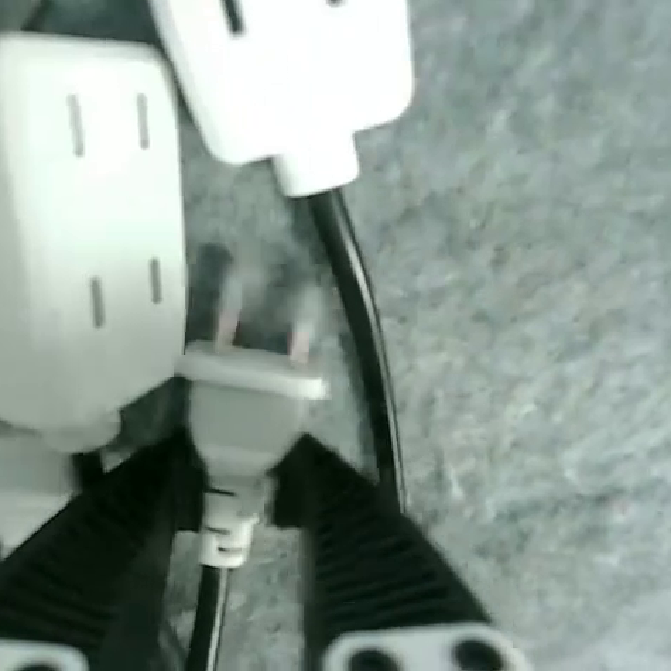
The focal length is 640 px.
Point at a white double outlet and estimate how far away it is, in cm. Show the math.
Pixel: (51, 233)
Edges: (24, 34), (95, 418)
Size in the image = sqrt((95 - 24)^2 + (418 - 34)^2) = 391 px
Physical size ≈ 4.9 cm
Depth = focal length * physical size / size in the image = 640 * 4.9 / 391 = 8.0 cm
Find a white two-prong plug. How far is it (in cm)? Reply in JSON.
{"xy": [239, 403], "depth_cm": 10.8}
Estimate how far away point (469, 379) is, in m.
0.115
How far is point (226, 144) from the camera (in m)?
0.086
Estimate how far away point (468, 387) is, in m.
0.115
